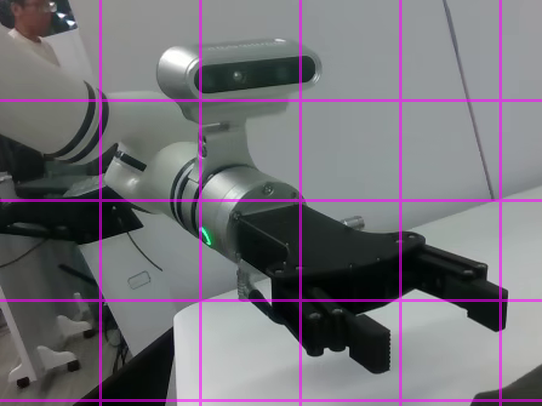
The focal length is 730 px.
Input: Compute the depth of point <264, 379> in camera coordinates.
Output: Approx. 22.0 in.
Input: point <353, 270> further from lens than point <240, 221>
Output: No.
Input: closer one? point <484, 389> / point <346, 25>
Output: Point <484, 389>.
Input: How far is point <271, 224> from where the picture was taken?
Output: Approx. 18.7 in.
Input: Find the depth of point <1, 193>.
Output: Approx. 70.1 in.
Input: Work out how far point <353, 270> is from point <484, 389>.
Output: Approx. 5.1 in.
